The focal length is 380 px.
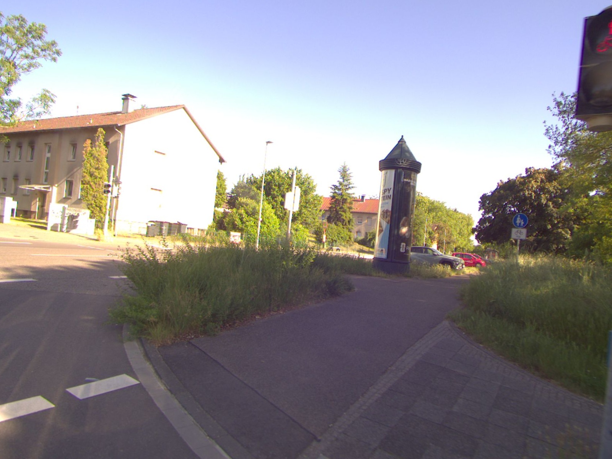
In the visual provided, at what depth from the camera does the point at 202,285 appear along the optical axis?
231 inches

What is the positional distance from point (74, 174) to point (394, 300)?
3001cm

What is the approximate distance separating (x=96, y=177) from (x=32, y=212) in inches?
584

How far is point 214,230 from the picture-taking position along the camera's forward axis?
3450cm

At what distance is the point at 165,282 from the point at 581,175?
48.4ft

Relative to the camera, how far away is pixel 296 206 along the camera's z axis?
45.6ft

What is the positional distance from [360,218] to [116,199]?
2180 inches

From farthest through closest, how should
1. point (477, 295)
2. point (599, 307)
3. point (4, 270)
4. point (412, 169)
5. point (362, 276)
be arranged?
point (412, 169) → point (362, 276) → point (4, 270) → point (477, 295) → point (599, 307)

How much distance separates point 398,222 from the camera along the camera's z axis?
14.6m

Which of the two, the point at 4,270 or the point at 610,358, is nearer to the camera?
the point at 610,358

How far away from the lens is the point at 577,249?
2708 centimetres

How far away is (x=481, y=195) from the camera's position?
4614 cm

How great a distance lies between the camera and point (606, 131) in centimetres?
201

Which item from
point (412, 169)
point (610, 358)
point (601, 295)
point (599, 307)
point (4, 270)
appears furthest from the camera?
point (412, 169)

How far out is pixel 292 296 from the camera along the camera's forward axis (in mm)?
6561

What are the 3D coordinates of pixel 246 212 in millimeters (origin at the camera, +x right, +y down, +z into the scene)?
(-5310, -1449, 34302)

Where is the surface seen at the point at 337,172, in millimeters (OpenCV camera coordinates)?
(4611, -7998, 54817)

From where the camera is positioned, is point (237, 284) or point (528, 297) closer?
point (237, 284)

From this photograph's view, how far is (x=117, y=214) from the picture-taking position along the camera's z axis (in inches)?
902

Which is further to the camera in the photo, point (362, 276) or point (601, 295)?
point (362, 276)

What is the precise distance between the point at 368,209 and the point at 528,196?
37022 millimetres

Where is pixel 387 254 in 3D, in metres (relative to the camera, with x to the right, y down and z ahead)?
(3.21, 0.92, 14.59)

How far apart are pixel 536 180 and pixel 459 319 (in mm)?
40954
